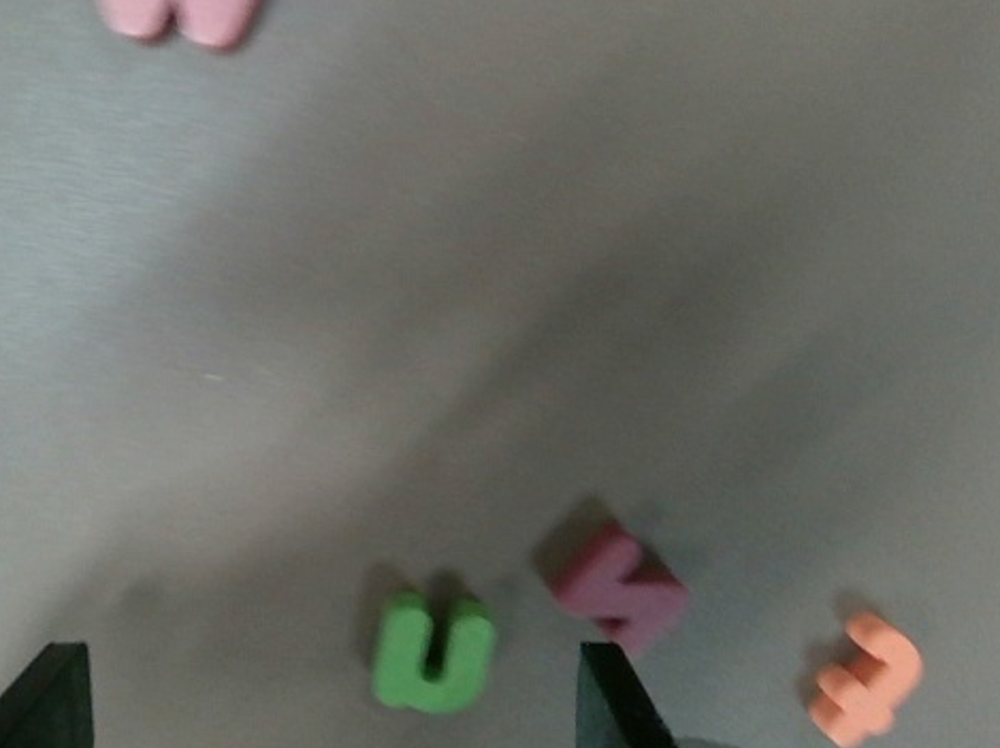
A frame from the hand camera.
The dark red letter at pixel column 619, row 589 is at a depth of 18.4 centimeters.
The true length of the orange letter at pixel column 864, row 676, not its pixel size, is 3.1 centimeters.
